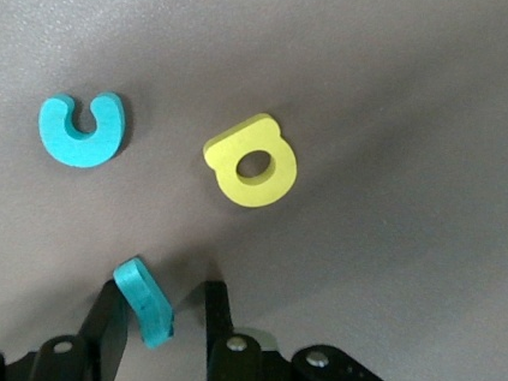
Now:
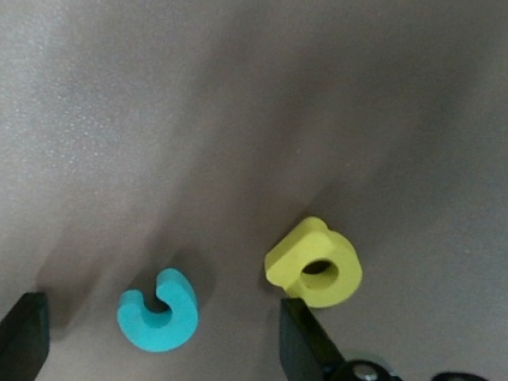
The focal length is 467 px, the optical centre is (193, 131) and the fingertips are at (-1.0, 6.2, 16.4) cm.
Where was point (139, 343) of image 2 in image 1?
[48, 144]
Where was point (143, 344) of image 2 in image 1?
[51, 147]
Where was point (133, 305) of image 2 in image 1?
[62, 103]
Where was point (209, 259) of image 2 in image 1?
[155, 99]
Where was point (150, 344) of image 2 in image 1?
[58, 151]
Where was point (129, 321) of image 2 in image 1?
[49, 117]
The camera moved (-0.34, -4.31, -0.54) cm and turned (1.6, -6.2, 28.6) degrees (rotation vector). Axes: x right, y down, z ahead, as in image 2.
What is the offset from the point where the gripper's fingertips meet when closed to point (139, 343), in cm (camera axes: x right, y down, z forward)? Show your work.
Match in image 1: (48, 144)
Lens distortion: small
With the camera's turn undone = (48, 144) rotated by (-1.6, 6.2, -28.6) degrees = (126, 210)
Parallax in y = 210 - 343 = -133 px
Pixels from centre = 210 - 131 = 79 px
Depth = (focal length · move down - pixels from centre · move ahead) / parallax = (467 · (-4.31) - 79 · (-0.54)) / (-133) = (-2012.77 - (-42.66)) / (-133) = -1970.11 / (-133) = 14.8 cm
Right of the camera = (x - centre x) · depth / focal length = (139 - 193) · 14.8 / 467 = -1.7 cm
Down from the camera = (y - centre y) · depth / focal length = (343 - 131) · 14.8 / 467 = 6.7 cm
Offset = (right, down, depth) - fingertips = (-1.7, 6.7, 14.8) - (-1.0, 6.2, 16.4) = (-0.7, 0.5, -1.6) cm
Is that point where the fingertips would close? yes
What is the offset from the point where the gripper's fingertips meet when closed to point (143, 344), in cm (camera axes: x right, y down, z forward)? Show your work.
Match in image 1: (51, 147)
Lens distortion: small
With the camera's turn undone = (51, 147) rotated by (-1.6, 6.2, -28.6) degrees = (130, 211)
Parallax in y = 211 - 344 = -133 px
Pixels from centre = 211 - 131 = 80 px
Depth = (focal length · move down - pixels from centre · move ahead) / parallax = (467 · (-4.31) - 80 · (-0.54)) / (-133) = (-2012.77 - (-43.2)) / (-133) = -1969.57 / (-133) = 14.8 cm
Right of the camera = (x - centre x) · depth / focal length = (143 - 193) · 14.8 / 467 = -1.6 cm
Down from the camera = (y - centre y) · depth / focal length = (344 - 131) · 14.8 / 467 = 6.8 cm
Offset = (right, down, depth) - fingertips = (-1.6, 6.8, 14.8) - (-1.0, 6.2, 16.4) = (-0.6, 0.6, -1.6) cm
Is that point where the fingertips would close? yes
